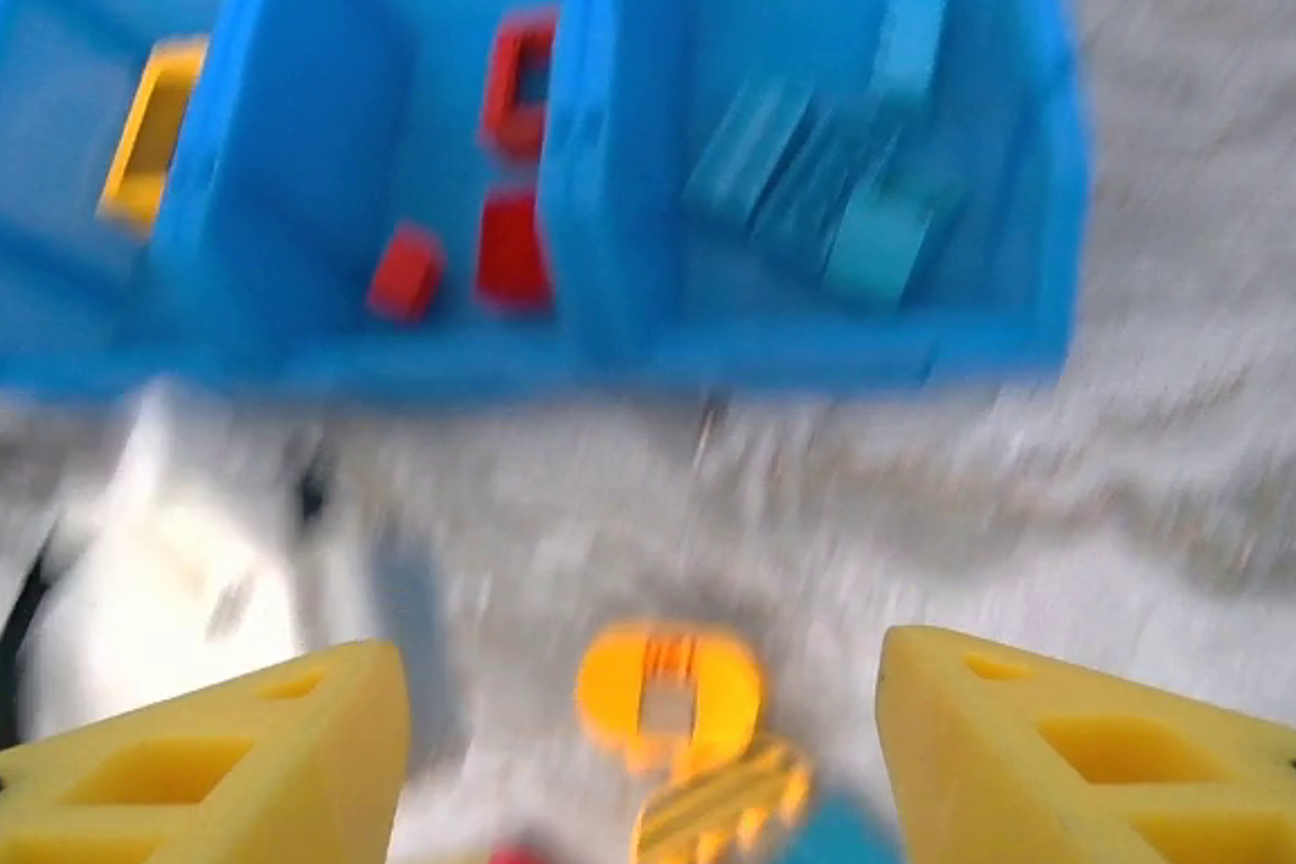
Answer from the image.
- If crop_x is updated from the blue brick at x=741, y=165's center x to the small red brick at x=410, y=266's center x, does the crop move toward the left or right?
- left
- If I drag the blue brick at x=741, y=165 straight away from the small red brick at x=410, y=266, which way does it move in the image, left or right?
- right
